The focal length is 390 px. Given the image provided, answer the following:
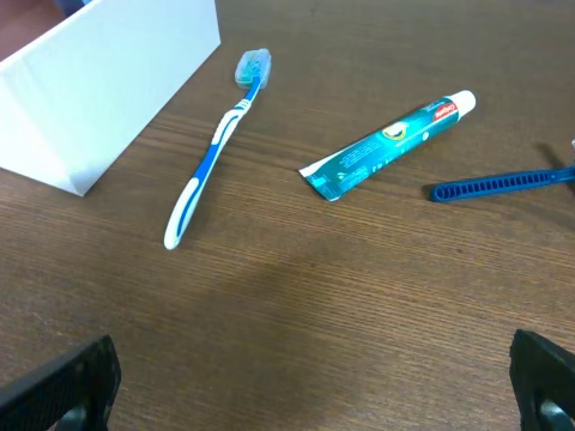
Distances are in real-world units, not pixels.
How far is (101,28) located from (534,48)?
1.208 feet

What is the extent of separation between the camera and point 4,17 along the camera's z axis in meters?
0.38

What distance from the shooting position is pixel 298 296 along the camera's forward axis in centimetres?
21.4

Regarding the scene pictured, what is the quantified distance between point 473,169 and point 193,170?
0.20 metres

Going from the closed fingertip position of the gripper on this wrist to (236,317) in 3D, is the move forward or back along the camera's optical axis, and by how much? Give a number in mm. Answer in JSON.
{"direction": "forward", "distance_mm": 112}

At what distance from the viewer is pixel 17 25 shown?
14.40 inches

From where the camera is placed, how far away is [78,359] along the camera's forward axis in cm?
8.2

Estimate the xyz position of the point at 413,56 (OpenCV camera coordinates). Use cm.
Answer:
(11.4, -14.3, 34.4)

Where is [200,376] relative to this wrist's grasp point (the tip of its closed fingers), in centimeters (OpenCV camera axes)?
(-4.6, 4.4, 9.5)

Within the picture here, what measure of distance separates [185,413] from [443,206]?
0.19 metres

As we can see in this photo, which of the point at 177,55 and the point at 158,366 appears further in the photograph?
the point at 177,55

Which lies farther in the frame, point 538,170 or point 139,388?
point 538,170

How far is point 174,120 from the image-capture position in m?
0.29

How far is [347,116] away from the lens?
0.30m

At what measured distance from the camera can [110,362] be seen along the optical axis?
95mm

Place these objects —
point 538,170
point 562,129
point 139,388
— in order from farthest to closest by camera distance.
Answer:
point 562,129
point 538,170
point 139,388

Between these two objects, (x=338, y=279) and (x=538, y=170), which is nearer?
(x=338, y=279)

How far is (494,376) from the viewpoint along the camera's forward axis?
18.8cm

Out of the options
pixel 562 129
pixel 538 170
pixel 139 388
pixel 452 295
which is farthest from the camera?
pixel 562 129

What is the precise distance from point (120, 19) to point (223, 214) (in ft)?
0.42

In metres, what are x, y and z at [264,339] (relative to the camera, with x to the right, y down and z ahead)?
(-0.012, 0.064, 0.200)

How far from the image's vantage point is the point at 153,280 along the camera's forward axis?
0.22 metres

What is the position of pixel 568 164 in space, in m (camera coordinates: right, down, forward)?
(0.203, -0.037, 0.269)

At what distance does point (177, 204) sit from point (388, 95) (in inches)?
7.49

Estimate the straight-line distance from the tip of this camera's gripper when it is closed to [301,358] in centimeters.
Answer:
10.6

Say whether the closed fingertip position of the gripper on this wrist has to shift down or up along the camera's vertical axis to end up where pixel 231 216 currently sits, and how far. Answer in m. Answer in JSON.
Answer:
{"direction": "up", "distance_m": 0.034}

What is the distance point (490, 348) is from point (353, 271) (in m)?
0.08
